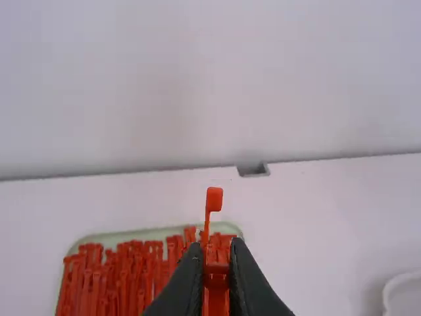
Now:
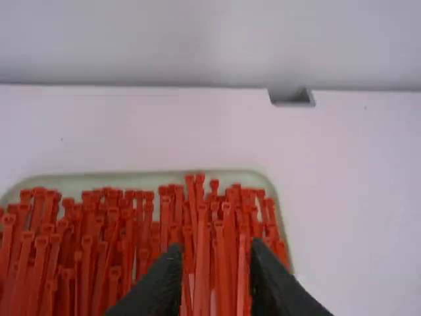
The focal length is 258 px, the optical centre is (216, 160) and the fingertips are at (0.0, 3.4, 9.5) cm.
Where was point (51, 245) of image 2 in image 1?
[101, 277]
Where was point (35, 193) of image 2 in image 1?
[87, 246]
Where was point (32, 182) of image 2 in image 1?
[84, 239]
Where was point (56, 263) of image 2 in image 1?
[105, 288]
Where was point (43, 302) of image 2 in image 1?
[98, 312]
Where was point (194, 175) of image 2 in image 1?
[189, 228]
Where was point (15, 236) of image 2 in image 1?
[79, 273]
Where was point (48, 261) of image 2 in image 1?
[100, 287]
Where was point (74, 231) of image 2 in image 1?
[114, 269]
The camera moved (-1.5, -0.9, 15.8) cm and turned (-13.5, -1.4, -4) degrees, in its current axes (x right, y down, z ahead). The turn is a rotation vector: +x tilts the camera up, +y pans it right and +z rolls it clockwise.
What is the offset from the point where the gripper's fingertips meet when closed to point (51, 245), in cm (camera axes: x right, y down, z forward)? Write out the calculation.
In image 1: (101, 277)
Lens distortion: small
Without the rotation = (101, 277) rotated by (13.5, 1.4, 4) degrees = (111, 202)
Disparity in x = 111 − 51 = 60 px
Pixels from centre = 111 − 216 = -105 px
Depth = (focal length × move right − pixels from centre × move ahead) / disparity = (258 × (-1.5) − (-105) × 15.8) / 60 = (-387 − (-1659)) / 60 = 1272 / 60 = 21.2 cm
Right of the camera ≈ -13.7 cm
Down from the camera ≈ 7.1 cm
From the fingertips = (right, down, depth) − fingertips = (-13.7, 7.1, 21.2) − (0.0, 3.4, 9.5) = (-13.7, 3.7, 11.7) cm
Between the fingers? no
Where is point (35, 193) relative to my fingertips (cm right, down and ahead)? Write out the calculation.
In image 1: (87, 246)
Lens distortion: small
Without the rotation = (87, 246) rotated by (13.5, 1.4, 4) degrees = (97, 173)
Disparity in x = 97 − 35 = 62 px
Pixels from centre = 97 − 216 = -119 px
Depth = (focal length × move right − pixels from centre × move ahead) / disparity = (258 × (-1.5) − (-119) × 15.8) / 62 = (-387 − (-1880.2)) / 62 = 1493.2 / 62 = 24.1 cm
Right of the camera ≈ -17.2 cm
Down from the camera ≈ 3.1 cm
From the fingertips = (right, down, depth) − fingertips = (-17.2, 3.1, 24.1) − (0.0, 3.4, 9.5) = (-17.2, -0.3, 14.6) cm
Between the fingers? no
